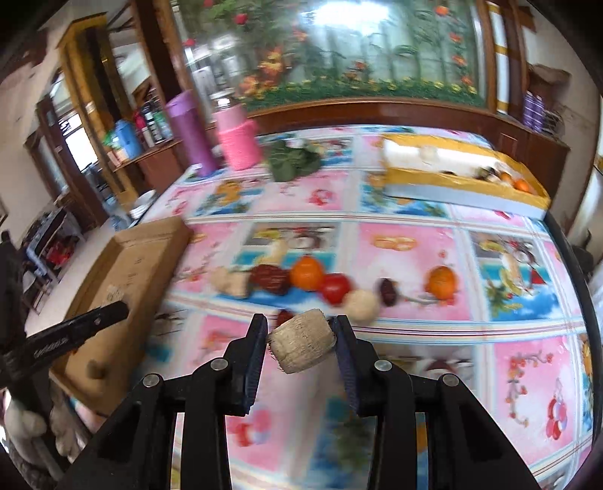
Question: What's the minimum gripper opening that fits around the tomato at pixel (x=335, y=286)?
Answer: About 2.3 centimetres.

Question: From this vantage point, how far off is the tomato at pixel (x=335, y=286)?
Answer: About 19.5 centimetres.

